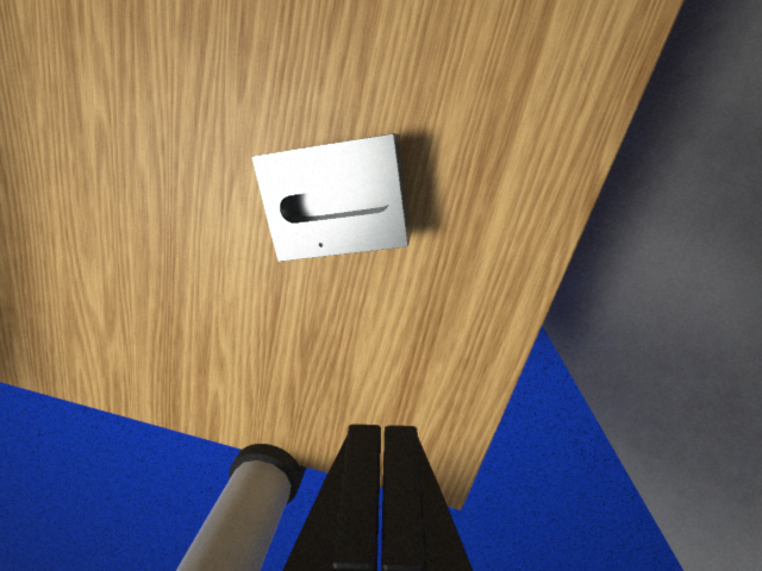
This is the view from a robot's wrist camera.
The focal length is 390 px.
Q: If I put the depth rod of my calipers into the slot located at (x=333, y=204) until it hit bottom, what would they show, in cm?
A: 3.1
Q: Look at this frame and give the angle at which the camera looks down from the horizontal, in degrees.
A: 68
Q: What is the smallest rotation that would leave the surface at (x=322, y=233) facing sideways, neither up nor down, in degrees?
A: 90
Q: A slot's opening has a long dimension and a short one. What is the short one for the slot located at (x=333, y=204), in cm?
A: 2.4
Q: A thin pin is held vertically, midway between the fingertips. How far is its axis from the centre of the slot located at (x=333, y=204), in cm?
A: 7.1
